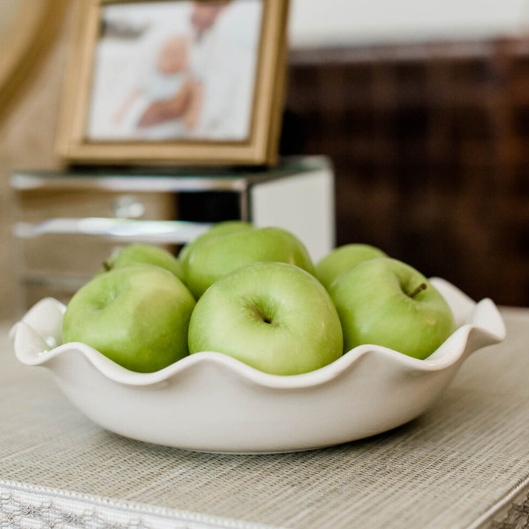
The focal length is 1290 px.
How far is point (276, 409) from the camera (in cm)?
66.4
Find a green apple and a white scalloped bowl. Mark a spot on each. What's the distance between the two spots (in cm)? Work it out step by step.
Green apple: at (268, 320), depth ≈ 68.9 cm
White scalloped bowl: at (252, 393), depth ≈ 65.6 cm
Offset across the image ≈ 3.7 cm
Depth offset = 68.9 - 65.6 = 3.3 cm
Straight-line distance = √(offset across the image² + depth offset²) = √(3.7² + 3.3²) = 5.0 cm
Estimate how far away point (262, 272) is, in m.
0.699
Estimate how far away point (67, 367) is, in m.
0.691
